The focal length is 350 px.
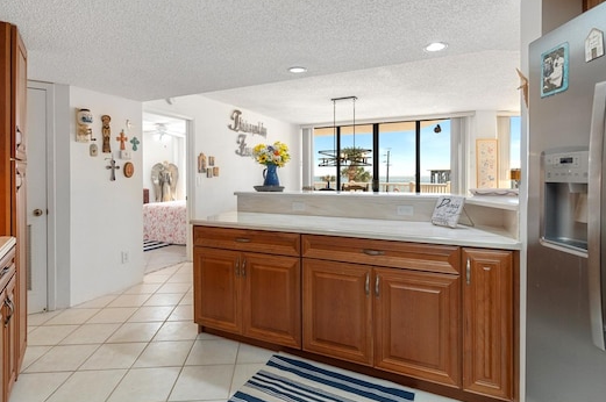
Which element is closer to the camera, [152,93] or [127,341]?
[127,341]

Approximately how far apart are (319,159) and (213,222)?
5.47m

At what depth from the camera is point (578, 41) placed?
3.86ft

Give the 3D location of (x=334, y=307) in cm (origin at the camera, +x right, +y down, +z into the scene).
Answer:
(19, 65, 212)

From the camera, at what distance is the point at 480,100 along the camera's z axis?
213 inches

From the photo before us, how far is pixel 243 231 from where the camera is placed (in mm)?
2408

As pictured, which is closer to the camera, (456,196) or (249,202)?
(456,196)

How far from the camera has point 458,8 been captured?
1780 millimetres

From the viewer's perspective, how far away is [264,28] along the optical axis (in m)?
2.00

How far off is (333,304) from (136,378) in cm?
126

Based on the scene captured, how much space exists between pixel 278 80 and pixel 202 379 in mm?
2409

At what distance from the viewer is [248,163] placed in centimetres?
577

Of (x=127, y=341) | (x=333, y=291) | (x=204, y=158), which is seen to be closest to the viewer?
(x=333, y=291)

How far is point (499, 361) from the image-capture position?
174 centimetres

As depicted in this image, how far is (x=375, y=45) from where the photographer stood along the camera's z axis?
228cm

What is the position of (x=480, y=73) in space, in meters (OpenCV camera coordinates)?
(2.09, -1.50, 4.06)

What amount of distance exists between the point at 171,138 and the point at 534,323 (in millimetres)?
8865

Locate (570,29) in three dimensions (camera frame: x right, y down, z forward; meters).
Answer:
(0.93, -0.60, 1.21)

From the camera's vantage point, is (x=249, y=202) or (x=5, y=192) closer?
(x=5, y=192)

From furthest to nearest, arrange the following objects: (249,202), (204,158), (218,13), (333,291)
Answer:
1. (204,158)
2. (249,202)
3. (333,291)
4. (218,13)

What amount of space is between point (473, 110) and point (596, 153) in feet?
18.9

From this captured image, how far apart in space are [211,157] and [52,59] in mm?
2525

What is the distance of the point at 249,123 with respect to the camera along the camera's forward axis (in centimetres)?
587
